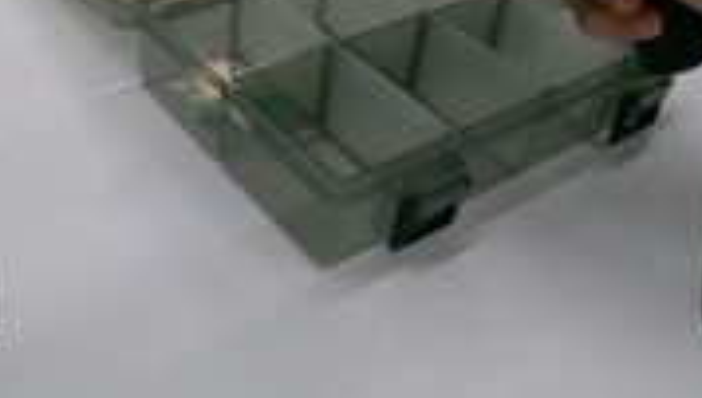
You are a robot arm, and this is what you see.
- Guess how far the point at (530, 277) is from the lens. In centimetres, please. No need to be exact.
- ~30 centimetres
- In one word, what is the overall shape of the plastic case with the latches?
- Rectangular
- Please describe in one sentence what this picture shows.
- The picture shows a translucent, grey-green plastic case with divided compartments and dark latches resting on a pale surface, with part of a hand visible at the upper right.
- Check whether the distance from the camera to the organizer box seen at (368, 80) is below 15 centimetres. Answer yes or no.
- no
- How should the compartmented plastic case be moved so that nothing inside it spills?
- Keep it level and steady.
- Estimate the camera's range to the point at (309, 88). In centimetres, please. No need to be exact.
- ~32 centimetres
